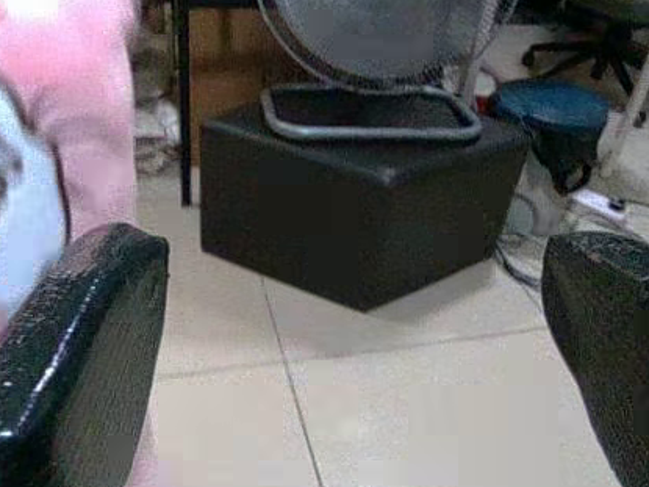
If you measured straight from point column 340, row 173 to point column 5, row 64 with a ruler, what would you get?
Answer:
840 mm.
Under 3100 mm from the camera, point column 174, row 141?
Answer:
Yes.
How far into the scene is point column 5, row 64, counting from the camera?
Answer:
199 mm.
closer one? point column 110, row 268 / point column 376, row 166
Answer:
Point column 110, row 268.
